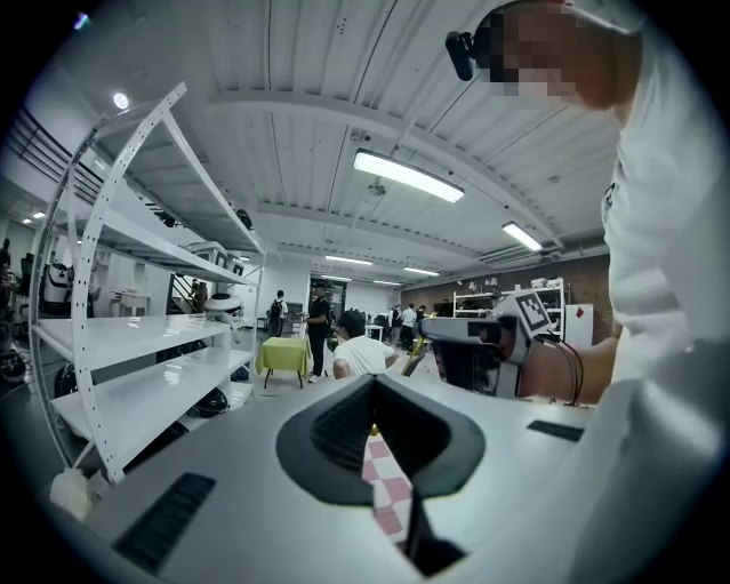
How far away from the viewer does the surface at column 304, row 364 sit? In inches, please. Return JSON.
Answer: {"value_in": 89.8}
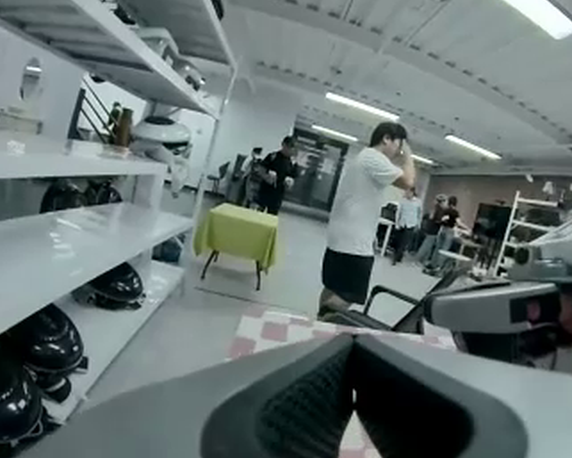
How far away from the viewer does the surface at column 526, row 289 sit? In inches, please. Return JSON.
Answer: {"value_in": 5.9}
